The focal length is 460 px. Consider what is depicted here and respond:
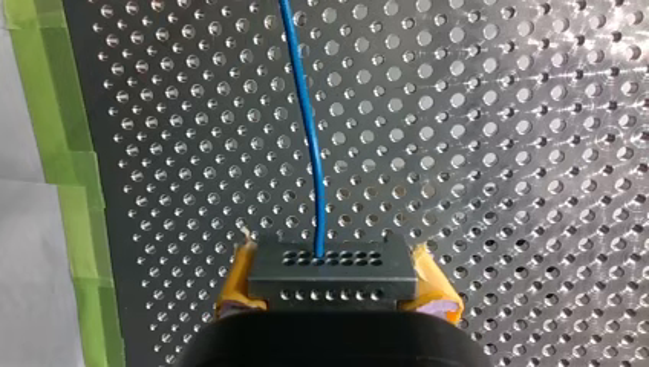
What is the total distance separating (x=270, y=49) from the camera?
31.5 cm

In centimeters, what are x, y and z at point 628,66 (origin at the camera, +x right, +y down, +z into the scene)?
(18.1, -7.8, 27.7)

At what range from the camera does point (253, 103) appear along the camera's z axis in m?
0.327

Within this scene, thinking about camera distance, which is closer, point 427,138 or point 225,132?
point 427,138

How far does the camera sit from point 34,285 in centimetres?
41.1

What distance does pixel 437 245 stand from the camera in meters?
0.328

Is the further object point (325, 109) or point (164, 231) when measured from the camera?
point (164, 231)

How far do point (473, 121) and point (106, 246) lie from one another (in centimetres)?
30.2

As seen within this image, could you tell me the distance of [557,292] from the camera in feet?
1.051

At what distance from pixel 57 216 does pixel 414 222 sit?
0.954ft

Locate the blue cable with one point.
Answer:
(309, 138)

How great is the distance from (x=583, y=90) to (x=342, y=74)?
15.1cm

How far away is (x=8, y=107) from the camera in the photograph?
0.366 metres

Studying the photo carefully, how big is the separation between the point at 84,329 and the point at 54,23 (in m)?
0.254

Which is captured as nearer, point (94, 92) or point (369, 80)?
point (369, 80)

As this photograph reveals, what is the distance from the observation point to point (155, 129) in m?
0.346

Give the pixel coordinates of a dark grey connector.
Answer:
(332, 271)

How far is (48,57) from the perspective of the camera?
0.347 meters

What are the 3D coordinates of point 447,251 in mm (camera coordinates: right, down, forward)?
(86, 39, 327)
